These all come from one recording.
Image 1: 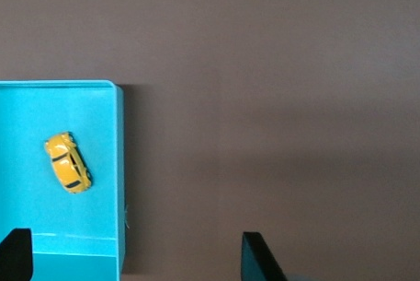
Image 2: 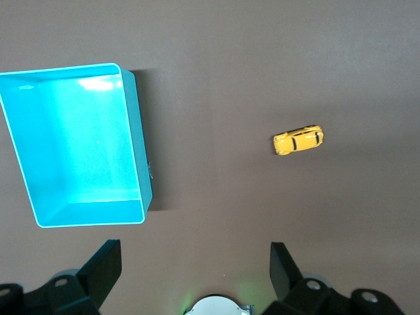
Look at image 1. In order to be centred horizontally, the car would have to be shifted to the right.
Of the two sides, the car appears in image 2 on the right.
